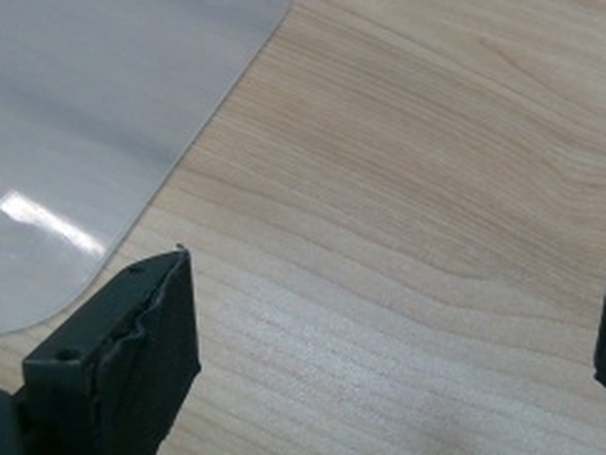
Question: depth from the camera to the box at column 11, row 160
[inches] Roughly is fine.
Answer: 7

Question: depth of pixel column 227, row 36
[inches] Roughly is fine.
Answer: 8

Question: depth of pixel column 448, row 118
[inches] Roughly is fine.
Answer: 7

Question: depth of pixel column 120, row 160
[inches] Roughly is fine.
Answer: 7

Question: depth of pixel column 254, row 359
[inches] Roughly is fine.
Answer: 6

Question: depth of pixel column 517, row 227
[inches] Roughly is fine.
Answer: 7

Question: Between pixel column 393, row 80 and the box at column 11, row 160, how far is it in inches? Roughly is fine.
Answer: 5

